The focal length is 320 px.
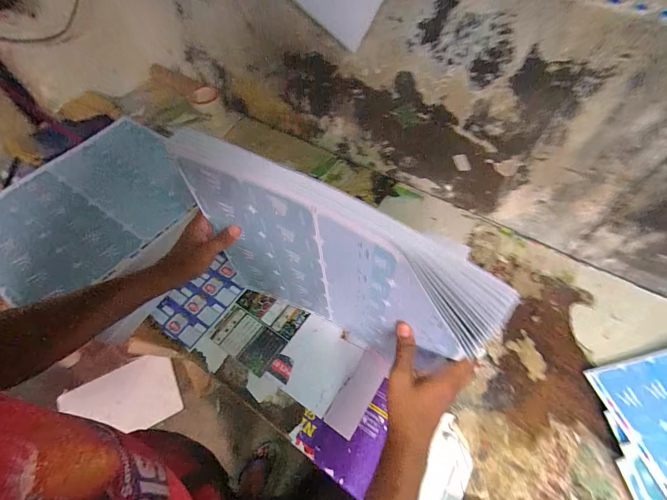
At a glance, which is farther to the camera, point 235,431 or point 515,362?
point 235,431

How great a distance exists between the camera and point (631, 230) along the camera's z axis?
1.938 ft

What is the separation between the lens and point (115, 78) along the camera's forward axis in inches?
45.48

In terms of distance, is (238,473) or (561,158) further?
(238,473)

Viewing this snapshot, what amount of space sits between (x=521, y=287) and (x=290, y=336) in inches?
18.67

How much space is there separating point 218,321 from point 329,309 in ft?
0.786

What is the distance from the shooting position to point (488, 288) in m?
0.250

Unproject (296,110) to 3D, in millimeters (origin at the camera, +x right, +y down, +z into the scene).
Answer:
(-106, -394, 898)

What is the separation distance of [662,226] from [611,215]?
0.232 feet

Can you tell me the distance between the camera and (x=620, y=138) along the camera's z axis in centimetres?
49.5

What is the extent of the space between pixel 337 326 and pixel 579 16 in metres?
0.592

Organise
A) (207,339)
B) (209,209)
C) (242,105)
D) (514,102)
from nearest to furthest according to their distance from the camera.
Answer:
(209,209)
(514,102)
(207,339)
(242,105)

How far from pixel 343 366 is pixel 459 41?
0.588m

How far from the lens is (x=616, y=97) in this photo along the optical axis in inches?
18.37

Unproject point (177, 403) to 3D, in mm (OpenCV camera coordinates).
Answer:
(-653, 641, 1328)

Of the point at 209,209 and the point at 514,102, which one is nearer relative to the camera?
the point at 209,209

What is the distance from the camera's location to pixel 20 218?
61.2 cm

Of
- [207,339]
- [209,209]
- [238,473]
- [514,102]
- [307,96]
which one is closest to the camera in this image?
[209,209]

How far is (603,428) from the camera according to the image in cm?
50.3

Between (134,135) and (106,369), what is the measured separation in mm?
1136

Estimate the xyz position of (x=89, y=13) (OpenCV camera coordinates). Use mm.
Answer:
(-821, -794, 1066)

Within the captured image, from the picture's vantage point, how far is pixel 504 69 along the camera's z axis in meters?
0.523

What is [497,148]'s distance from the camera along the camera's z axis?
622 millimetres
